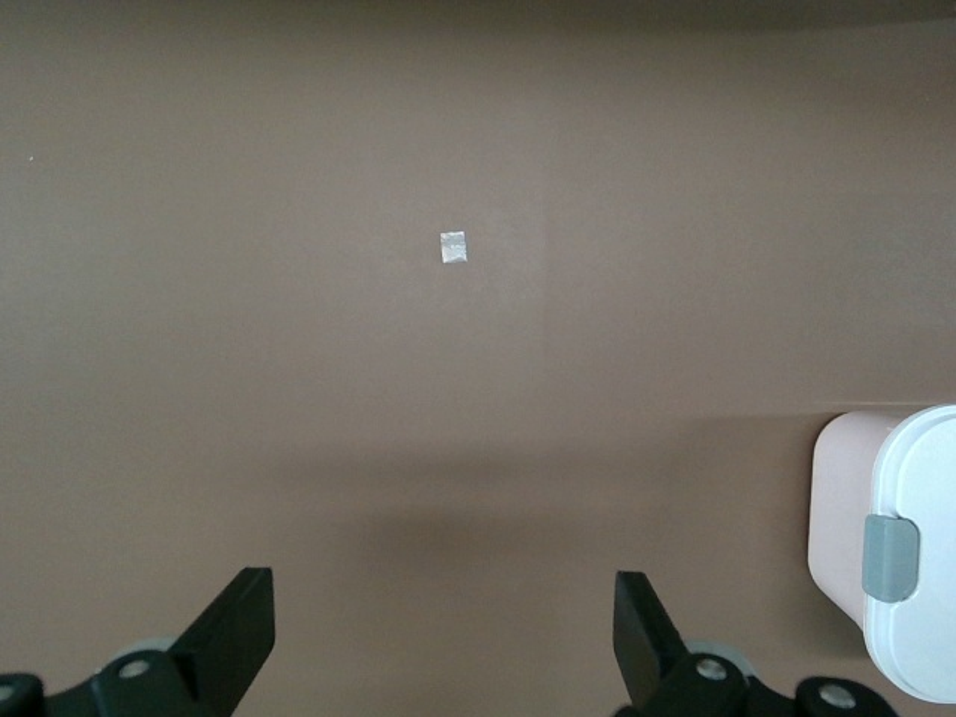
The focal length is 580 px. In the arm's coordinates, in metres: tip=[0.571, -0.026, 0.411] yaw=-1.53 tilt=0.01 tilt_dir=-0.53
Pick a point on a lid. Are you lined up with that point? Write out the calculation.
Lid: pixel (911, 551)
Going straight down, the gripper lands at: (470, 394)
Gap right in the picture ≈ 0.340 m
Gap up in the picture ≈ -0.111 m
Picture right, in the arm's axes = (cos(yaw), sin(yaw)) = (cos(-1.53), sin(-1.53)) = (0.041, -0.999)
Picture up, in the arm's axes = (-sin(yaw), cos(yaw)) = (0.999, 0.041)
Move = gap right × picture right + gap up × picture up = 0.340 × (0.041, -0.999) + (-0.111) × (0.999, 0.041) = (-0.097, -0.344) m
Goal = tip + move = (0.571, -0.026) + (-0.097, -0.344) = (0.474, -0.370) m
Distance to move = √((-0.097)² + (-0.344)²) = 0.357 m
Lined up (within 0.02 m)? 0.357 ≥ 0.02, so no
